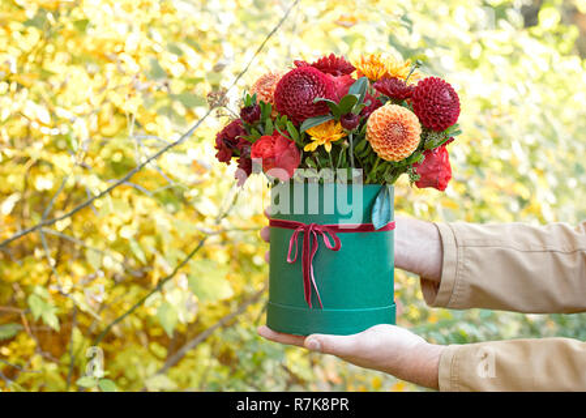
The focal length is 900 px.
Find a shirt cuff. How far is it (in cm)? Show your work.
Pixel: (447, 271)
Edges: (436, 306), (450, 226)
Size in the image = sqrt((450 - 436)^2 + (306 - 226)^2) = 81 px
Physical size ≈ 10.2 cm
Depth = focal length * physical size / size in the image = 900 * 10.2 / 81 = 113.3 cm
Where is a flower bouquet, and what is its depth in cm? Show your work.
Pixel: (338, 179)
Edges: (307, 333), (362, 56)
Size in the image = sqrt((362 - 307)^2 + (333 - 56)^2) = 282 px
Physical size ≈ 30.6 cm
Depth = focal length * physical size / size in the image = 900 * 30.6 / 282 = 97.7 cm
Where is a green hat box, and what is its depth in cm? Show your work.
Pixel: (332, 269)
Edges: (326, 183), (334, 333)
Size in the image = sqrt((334 - 326)^2 + (333 - 183)^2) = 150 px
Physical size ≈ 16.4 cm
Depth = focal length * physical size / size in the image = 900 * 16.4 / 150 = 98.4 cm
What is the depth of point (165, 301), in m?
1.362
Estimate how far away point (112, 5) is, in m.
1.308
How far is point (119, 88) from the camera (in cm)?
135.0
